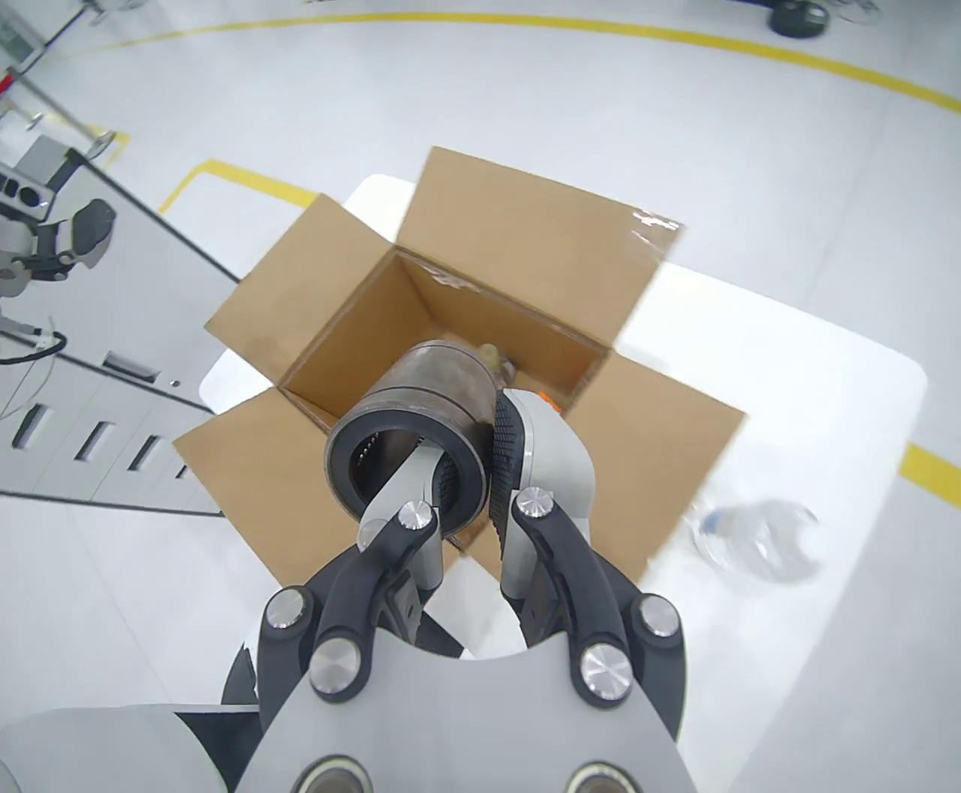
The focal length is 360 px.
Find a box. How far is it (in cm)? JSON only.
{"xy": [528, 265], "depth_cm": 37.0}
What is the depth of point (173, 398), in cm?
90.9
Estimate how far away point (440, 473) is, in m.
0.108
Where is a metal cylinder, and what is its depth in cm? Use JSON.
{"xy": [438, 395], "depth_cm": 11.4}
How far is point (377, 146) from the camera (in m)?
1.761
